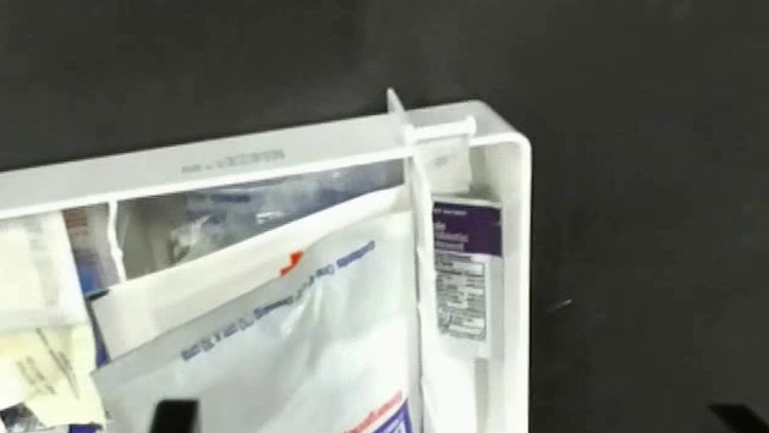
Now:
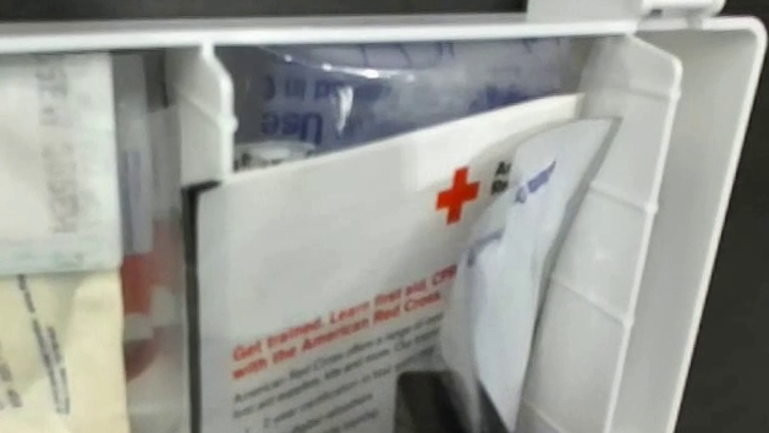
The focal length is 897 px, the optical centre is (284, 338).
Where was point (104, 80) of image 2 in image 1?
[60, 224]
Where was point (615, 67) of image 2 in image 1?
[415, 173]
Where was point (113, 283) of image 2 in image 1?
[88, 329]
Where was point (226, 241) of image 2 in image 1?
[120, 323]
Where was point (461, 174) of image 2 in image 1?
[297, 256]
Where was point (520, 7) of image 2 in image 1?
[387, 105]
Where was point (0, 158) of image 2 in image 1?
[11, 269]
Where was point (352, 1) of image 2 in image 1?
[254, 119]
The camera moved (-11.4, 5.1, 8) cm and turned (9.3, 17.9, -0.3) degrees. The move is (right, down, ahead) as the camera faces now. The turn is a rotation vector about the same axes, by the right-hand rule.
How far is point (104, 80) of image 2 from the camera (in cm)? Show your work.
In image 1: (60, 224)
Lens distortion: small
Without the rotation = (60, 224) rotated by (-9.3, -17.9, 0.3) degrees = (-271, 364)
Disparity in x = -271 - 104 = -375 px
Pixels from centre = -271 - 284 = -555 px
Depth = (focal length * move right - pixels from centre * move ahead) / disparity = (897 * (-11.4) - (-555) * 8) / (-375) = (-10225.8 - (-4440)) / (-375) = -5785.8 / (-375) = 15.4 cm
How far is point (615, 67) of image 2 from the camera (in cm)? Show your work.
In image 1: (415, 173)
Lens distortion: small
Without the rotation = (415, 173) rotated by (-9.3, -17.9, 0.3) degrees = (132, 321)
Disparity in x = 132 - 615 = -483 px
Pixels from centre = 132 - 284 = -152 px
Depth = (focal length * move right - pixels from centre * move ahead) / disparity = (897 * (-11.4) - (-152) * 8) / (-483) = (-10225.8 - (-1216)) / (-483) = -9009.8 / (-483) = 18.7 cm
